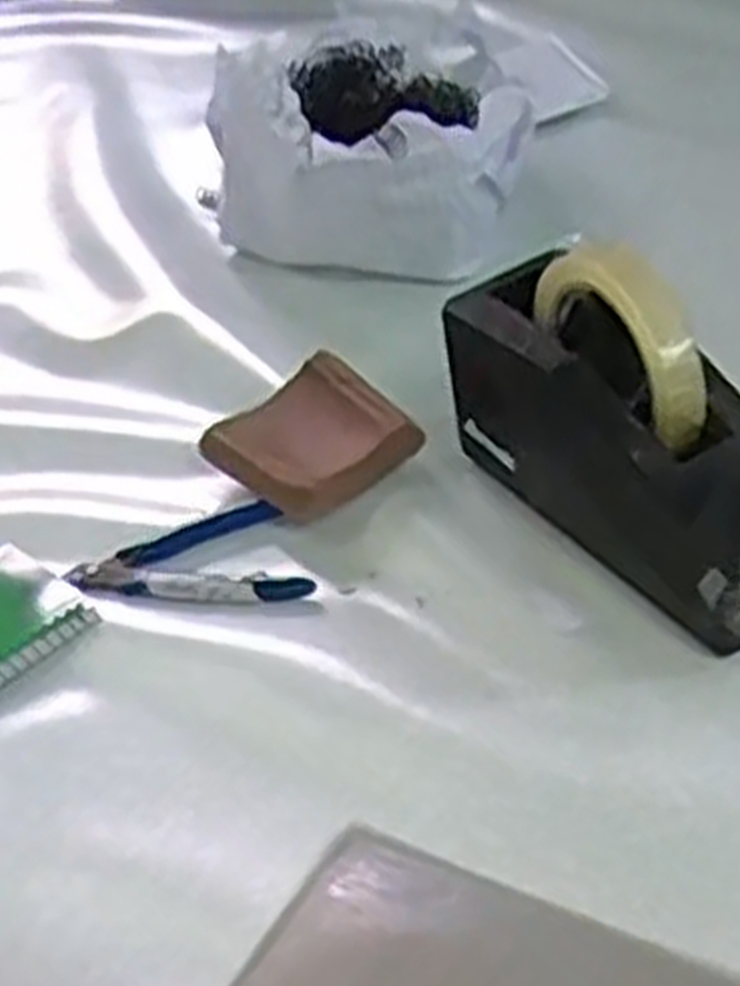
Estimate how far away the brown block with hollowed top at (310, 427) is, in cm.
65.6
